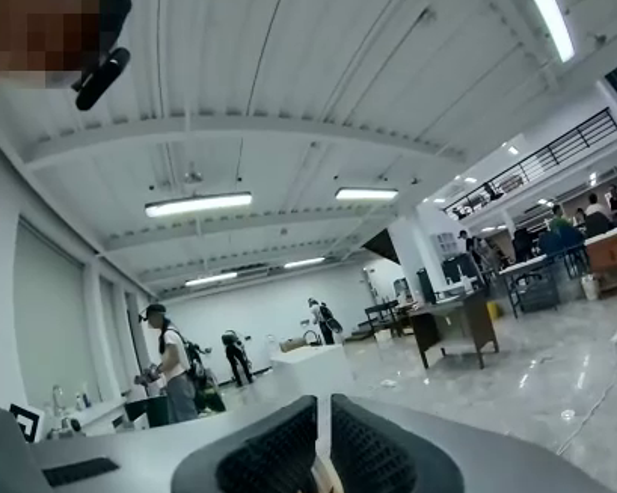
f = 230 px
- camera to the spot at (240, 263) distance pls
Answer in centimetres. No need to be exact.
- approx. 476 cm
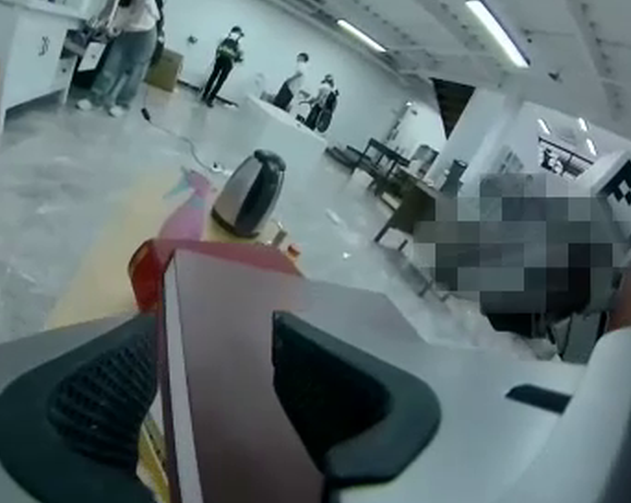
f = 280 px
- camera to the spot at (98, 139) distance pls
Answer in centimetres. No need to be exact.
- approx. 147 cm
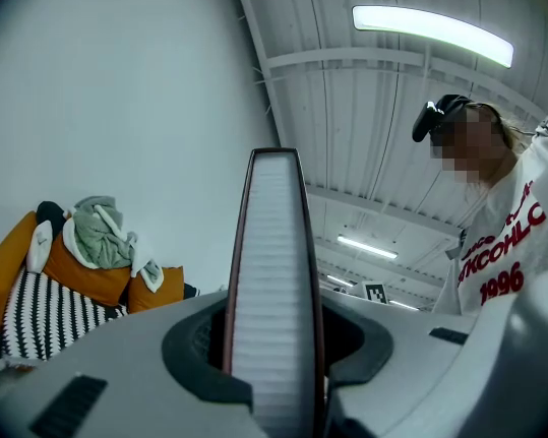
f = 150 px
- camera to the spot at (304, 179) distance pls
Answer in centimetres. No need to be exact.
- approx. 266 cm
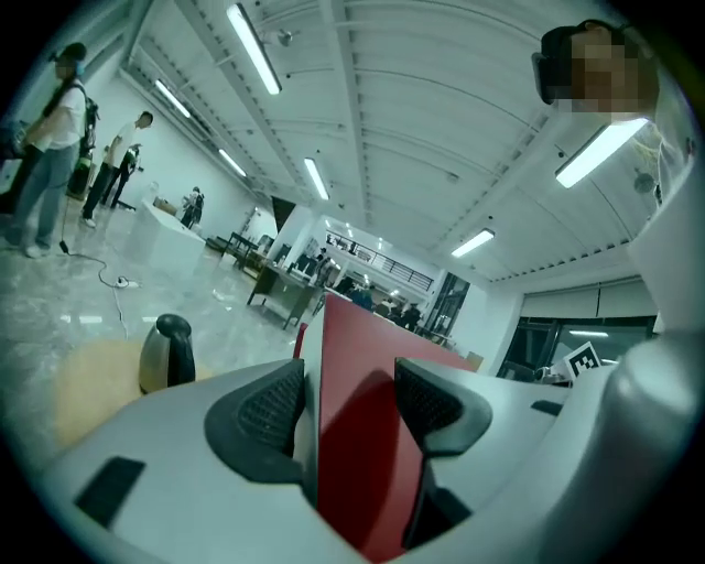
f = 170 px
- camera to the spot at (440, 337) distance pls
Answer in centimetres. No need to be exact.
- approx. 468 cm
